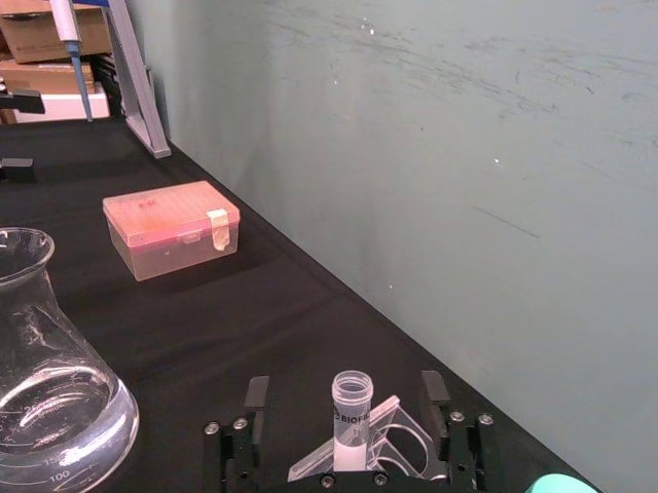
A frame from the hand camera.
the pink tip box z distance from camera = 38.4 cm
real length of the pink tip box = 12.8 cm
